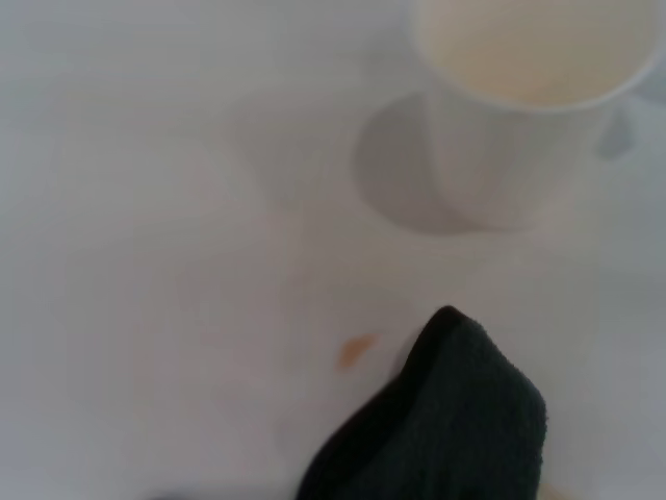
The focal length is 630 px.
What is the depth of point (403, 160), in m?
0.265
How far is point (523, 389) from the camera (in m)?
0.214
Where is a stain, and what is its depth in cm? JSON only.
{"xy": [356, 349], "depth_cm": 22.9}
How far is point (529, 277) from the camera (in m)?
0.236
